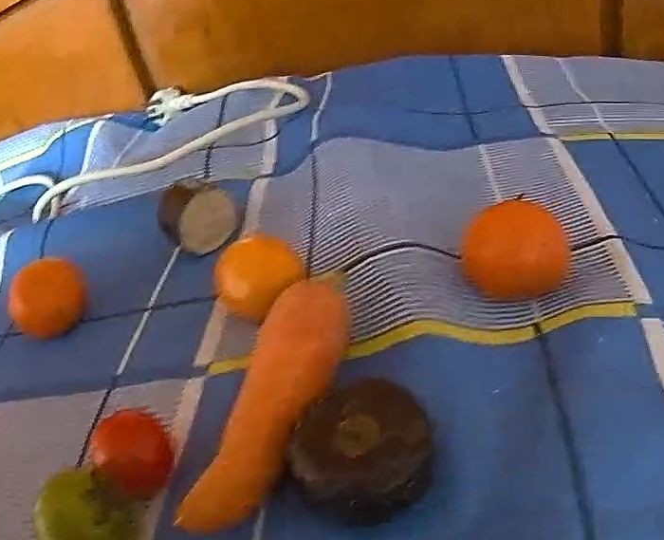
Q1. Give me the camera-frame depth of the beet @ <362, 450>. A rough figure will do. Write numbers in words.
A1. Six inches.

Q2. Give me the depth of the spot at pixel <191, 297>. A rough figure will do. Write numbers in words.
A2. Ten inches.

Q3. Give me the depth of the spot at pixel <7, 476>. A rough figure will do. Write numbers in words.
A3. Eight inches.

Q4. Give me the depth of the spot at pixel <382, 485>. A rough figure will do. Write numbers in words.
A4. Six inches.

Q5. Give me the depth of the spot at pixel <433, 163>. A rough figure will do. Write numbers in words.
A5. Twelve inches.

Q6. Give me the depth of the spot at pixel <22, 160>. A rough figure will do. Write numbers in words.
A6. Twenty inches.

